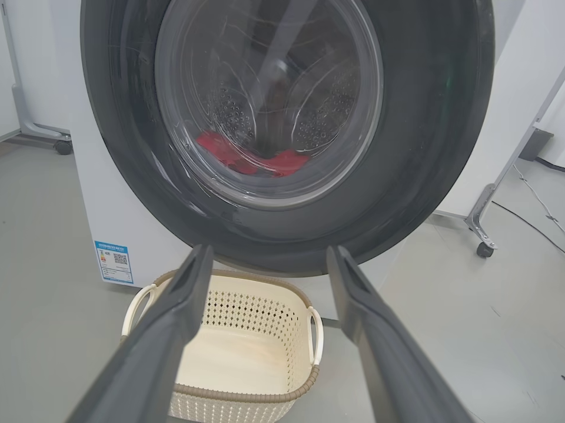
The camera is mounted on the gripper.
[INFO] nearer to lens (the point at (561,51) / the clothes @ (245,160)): clothes @ (245,160)
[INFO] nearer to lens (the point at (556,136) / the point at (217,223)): point at (217,223)
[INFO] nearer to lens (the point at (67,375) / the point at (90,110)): point at (90,110)
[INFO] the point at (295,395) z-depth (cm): 32.6
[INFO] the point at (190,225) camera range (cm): 36.1
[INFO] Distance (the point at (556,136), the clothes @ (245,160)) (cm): 302.2
